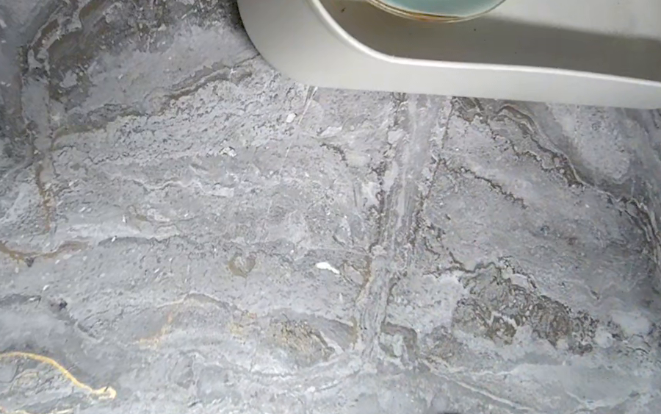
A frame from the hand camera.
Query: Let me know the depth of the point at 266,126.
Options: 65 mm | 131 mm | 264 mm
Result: 264 mm
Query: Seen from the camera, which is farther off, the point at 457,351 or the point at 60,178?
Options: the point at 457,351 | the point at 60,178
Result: the point at 457,351
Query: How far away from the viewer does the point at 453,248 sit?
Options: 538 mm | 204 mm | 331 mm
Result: 331 mm
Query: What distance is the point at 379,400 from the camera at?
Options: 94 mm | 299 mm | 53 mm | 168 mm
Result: 299 mm
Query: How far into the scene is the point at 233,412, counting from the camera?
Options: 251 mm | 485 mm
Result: 251 mm
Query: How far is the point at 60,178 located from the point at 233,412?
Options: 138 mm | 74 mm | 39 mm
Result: 138 mm
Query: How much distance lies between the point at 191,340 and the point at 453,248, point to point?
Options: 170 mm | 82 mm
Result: 170 mm
